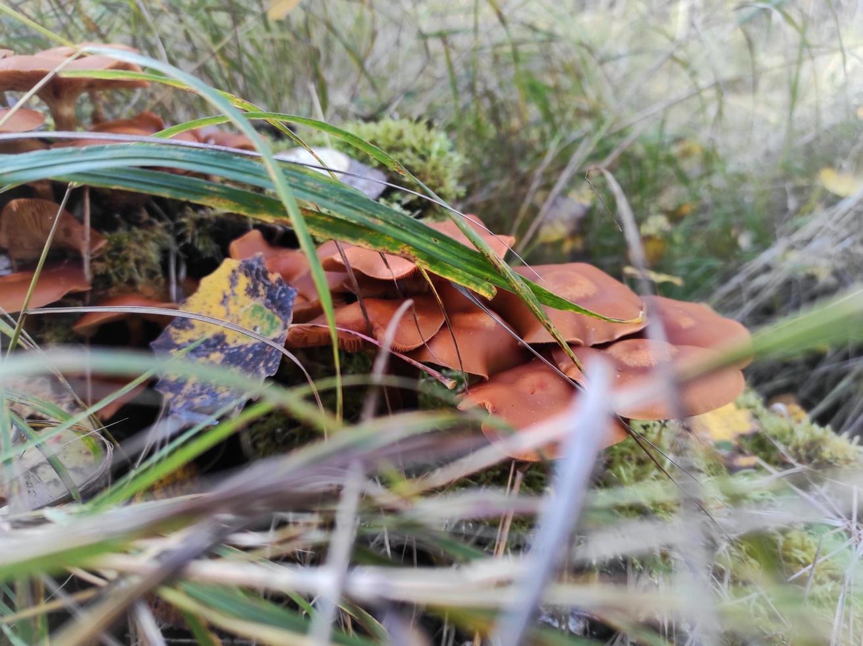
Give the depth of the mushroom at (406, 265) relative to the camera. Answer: About 18.1 cm from the camera.
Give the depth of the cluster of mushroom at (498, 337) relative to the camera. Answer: About 18.6 cm from the camera.
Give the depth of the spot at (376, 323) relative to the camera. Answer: About 18.3 cm from the camera.
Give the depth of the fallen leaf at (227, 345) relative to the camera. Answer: About 18.3 cm from the camera.
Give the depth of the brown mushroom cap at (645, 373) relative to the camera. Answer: About 17.5 cm from the camera.
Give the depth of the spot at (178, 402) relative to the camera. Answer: About 17.3 cm from the camera.
